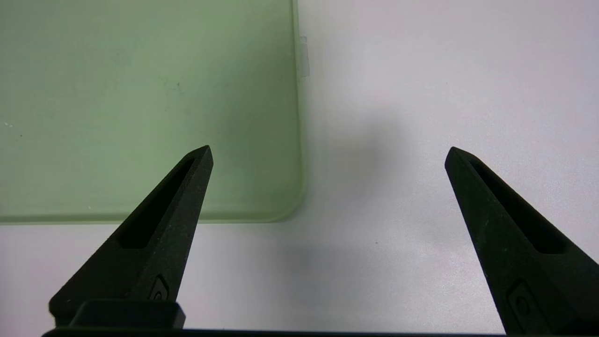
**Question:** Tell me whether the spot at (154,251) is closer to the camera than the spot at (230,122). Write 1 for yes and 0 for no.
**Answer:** 1

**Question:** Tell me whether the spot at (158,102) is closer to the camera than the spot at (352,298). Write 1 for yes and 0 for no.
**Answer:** 0

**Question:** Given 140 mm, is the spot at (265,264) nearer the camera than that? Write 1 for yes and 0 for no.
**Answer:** 0

